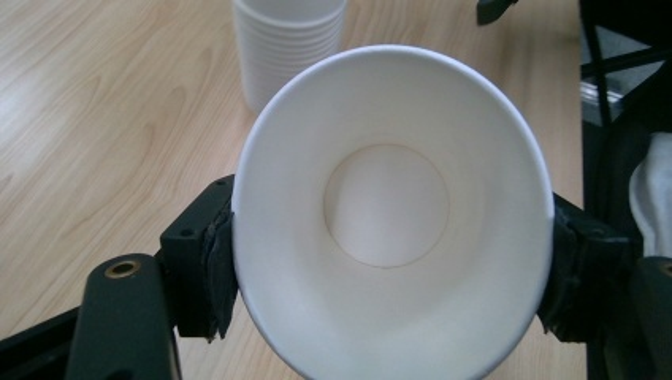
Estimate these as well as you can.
measured depth of the surface at (565,353) = 23 cm
the paper cup near (392,211) camera distance = 12 cm
the paper cup near (392,211)–the surface at (254,195) distance = 6 cm
distant one of the surface at (3,197), the surface at (254,195) = the surface at (3,197)
